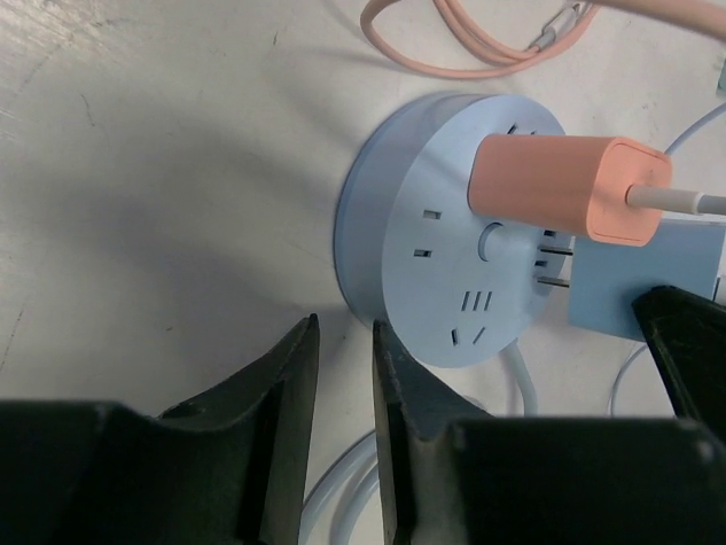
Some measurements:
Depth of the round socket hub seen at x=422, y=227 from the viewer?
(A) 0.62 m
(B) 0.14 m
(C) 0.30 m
B
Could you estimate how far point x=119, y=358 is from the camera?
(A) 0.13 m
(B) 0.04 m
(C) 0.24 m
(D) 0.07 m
A
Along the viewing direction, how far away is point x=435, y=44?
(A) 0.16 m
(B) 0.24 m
A
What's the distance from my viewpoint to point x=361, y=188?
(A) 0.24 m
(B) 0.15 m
B
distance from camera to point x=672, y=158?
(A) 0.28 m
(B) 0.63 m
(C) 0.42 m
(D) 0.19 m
A
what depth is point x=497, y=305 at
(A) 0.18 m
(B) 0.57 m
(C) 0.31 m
A
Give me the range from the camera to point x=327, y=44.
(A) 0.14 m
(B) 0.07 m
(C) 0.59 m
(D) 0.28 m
A
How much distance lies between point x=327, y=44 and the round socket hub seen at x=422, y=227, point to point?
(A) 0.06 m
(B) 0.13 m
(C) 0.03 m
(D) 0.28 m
A
